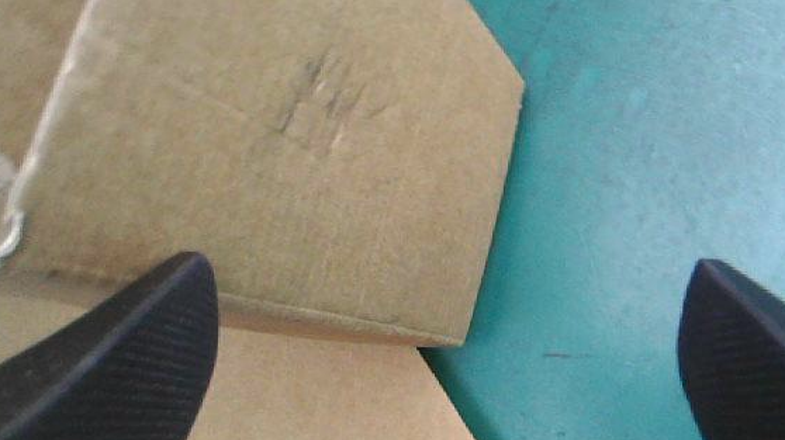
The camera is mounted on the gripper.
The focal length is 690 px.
Horizontally speaking, is the box located at <284, 99> right of the tool tip? (yes/no)
Answer:
no
Distance from the jaw tips to the box located at <284, 99> along the approach axis in metres? Just the number.
Answer:
0.036
camera image wise should i go up or down to be aiming at the box located at <284, 99>
Answer:
up
